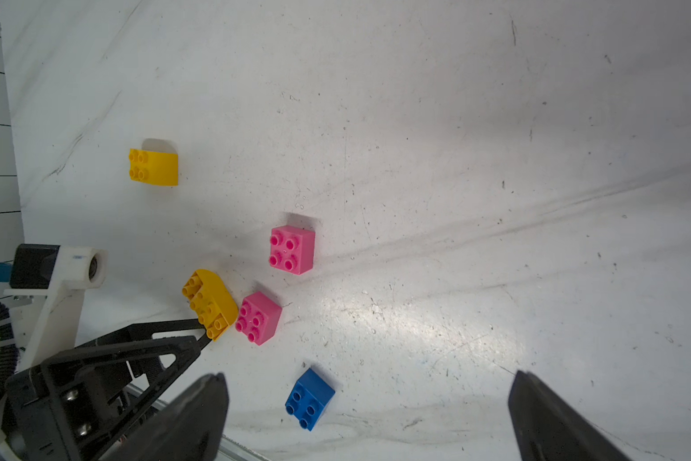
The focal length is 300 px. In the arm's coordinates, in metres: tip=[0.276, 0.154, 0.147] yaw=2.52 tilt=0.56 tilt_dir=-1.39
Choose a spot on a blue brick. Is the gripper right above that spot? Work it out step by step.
Blue brick: at (310, 395)
Spot straight below the gripper: (444, 281)
Error right in the picture ≈ -0.106 m
Error up in the picture ≈ -0.102 m
Picture right, in the arm's axes = (cos(yaw), sin(yaw)) = (cos(2.52), sin(2.52)) = (-0.813, 0.582)
Picture up, in the arm's axes = (-sin(yaw), cos(yaw)) = (-0.582, -0.813)
Move = error right · picture right + error up · picture up = -0.106 · (-0.813, 0.582) + (-0.102) · (-0.582, -0.813) = (0.146, 0.021) m
New position = tip + move = (0.276, 0.154) + (0.146, 0.021) = (0.422, 0.175) m
Distance to move = √(0.146² + 0.021²) = 0.148 m
Lined up (within 0.02 m)? 0.148 ≥ 0.02, so no
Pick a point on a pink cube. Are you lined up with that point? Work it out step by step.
Pink cube: at (292, 241)
Spot straight below the gripper: (444, 281)
Error right in the picture ≈ -0.115 m
Error up in the picture ≈ 0.022 m
Picture right, in the arm's axes = (cos(yaw), sin(yaw)) = (cos(2.52), sin(2.52)) = (-0.813, 0.582)
Picture up, in the arm's axes = (-sin(yaw), cos(yaw)) = (-0.582, -0.813)
Move = error right · picture right + error up · picture up = -0.115 · (-0.813, 0.582) + 0.022 · (-0.582, -0.813) = (0.081, -0.085) m
New position = tip + move = (0.276, 0.154) + (0.081, -0.085) = (0.357, 0.069) m
Distance to move = √(0.081² + (-0.085)²) = 0.117 m
Lined up (within 0.02 m)? 0.117 ≥ 0.02, so no
